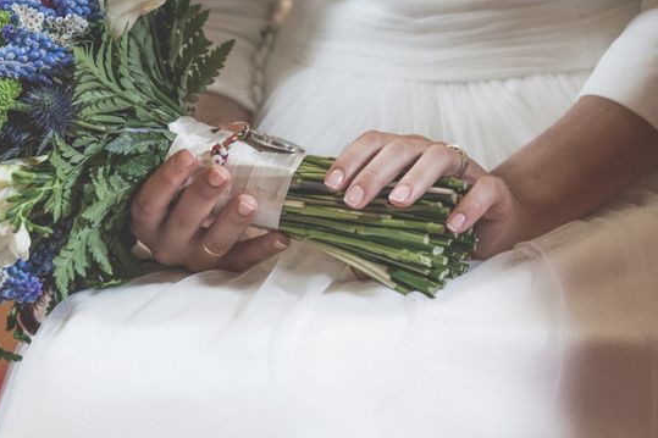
The segment joining the white ribbon wrap at column 242, row 168 and the bundle of green stems at column 380, row 231 has a length of 100 mm.
The depth at the bundle of green stems is 891 mm.
The distance from the camera to the spot at column 302, row 37 exceeds that to the spot at column 293, row 314 by 324 mm.
Between the spot at column 603, row 79 and the spot at column 520, row 294, the greater distance from the camera belongs to the spot at column 603, row 79.
The white ribbon wrap has a depth from the camera of 927 mm.
The vector from the spot at column 520, row 294 to the spot at column 293, row 314 has a length of 134 mm.
